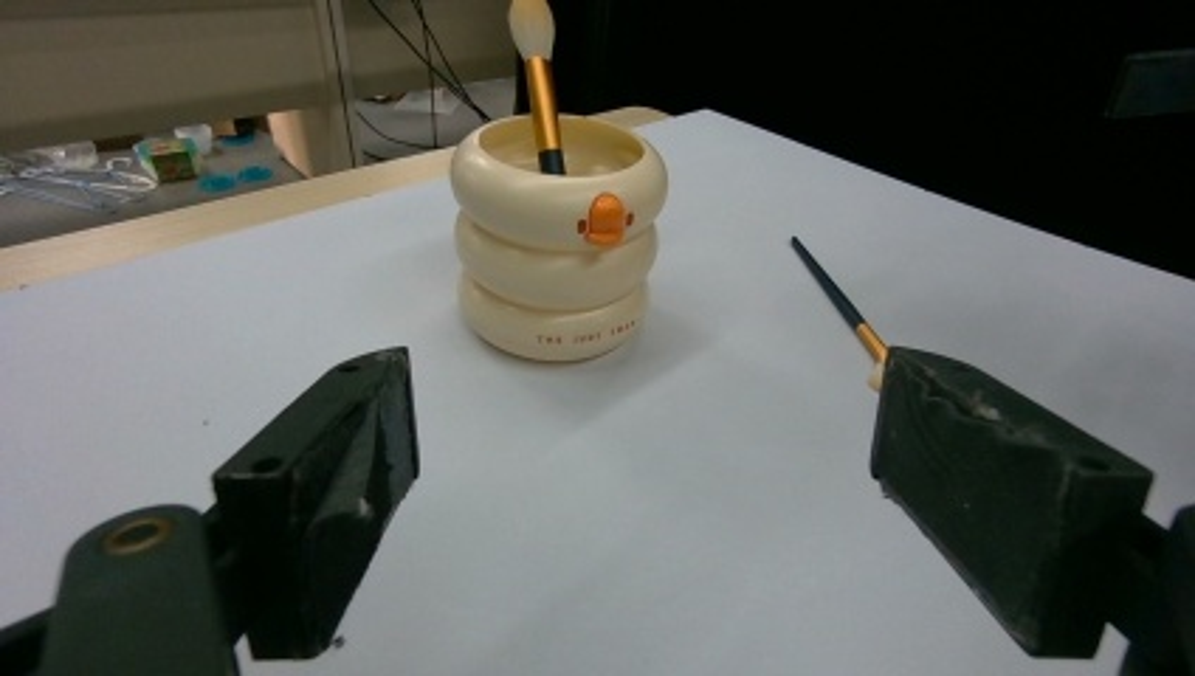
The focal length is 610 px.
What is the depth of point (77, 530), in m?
0.219
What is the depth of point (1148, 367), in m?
0.358
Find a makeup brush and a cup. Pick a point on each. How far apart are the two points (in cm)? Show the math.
Makeup brush: at (536, 52), depth ~ 30.2 cm
Cup: at (559, 243), depth ~ 26.5 cm
Difference in the image plane ~ 10.2 cm
Depth difference = 30.2 - 26.5 = 3.7 cm
Total distance = sqrt(difference in the image plane**2 + depth difference**2) = sqrt(10.2**2 + 3.7**2) = 10.9 cm
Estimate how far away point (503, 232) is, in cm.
26.9
